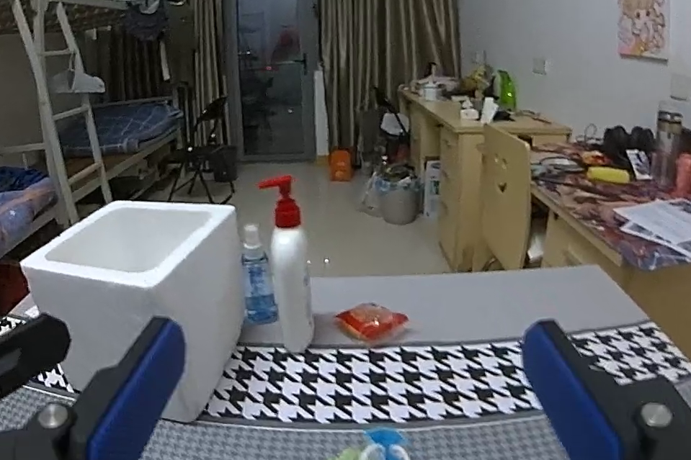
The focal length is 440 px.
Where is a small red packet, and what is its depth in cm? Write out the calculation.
Position in the image: (369, 322)
Endpoints: (346, 332), (395, 311)
Size in the image = √((395 − 346)² + (332 − 311)²) = 53 px
Actual size ≈ 6.3 cm
Depth = focal length × actual size / size in the image = 440 × 6.3 / 53 = 52.3 cm
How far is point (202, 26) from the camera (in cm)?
357.6
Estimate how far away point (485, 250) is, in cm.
158.6
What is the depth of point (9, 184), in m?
1.57
